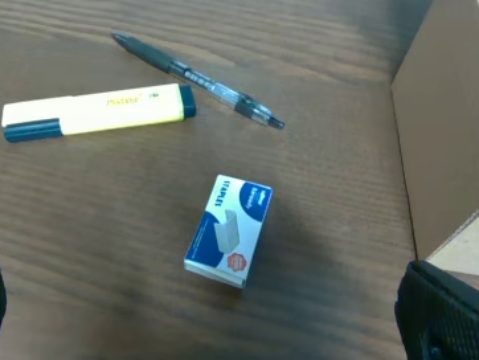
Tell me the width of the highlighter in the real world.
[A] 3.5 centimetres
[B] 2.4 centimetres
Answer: B
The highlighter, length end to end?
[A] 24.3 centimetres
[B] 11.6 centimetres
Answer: B
